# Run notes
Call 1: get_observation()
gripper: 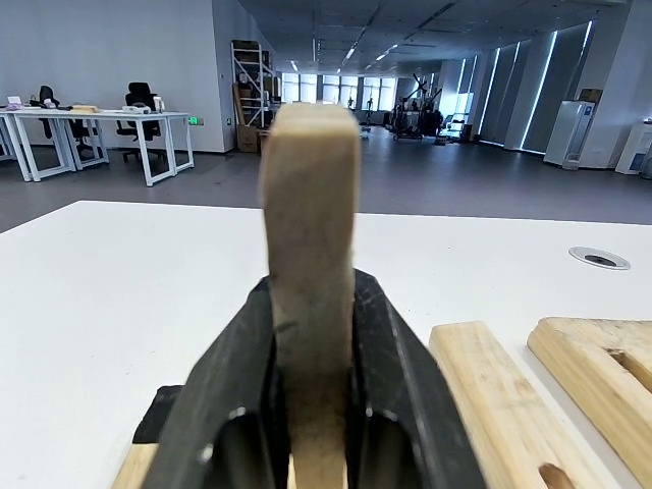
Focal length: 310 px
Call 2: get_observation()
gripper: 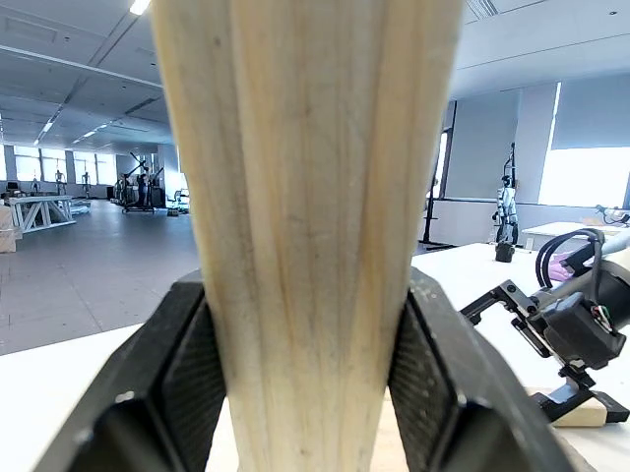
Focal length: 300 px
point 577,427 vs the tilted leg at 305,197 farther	point 577,427
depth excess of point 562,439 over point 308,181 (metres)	0.204
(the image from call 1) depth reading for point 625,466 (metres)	0.136
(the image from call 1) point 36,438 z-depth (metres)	0.140
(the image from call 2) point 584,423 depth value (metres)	0.272
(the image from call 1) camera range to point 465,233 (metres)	0.364
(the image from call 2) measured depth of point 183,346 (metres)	0.057
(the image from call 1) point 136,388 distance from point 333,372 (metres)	0.155
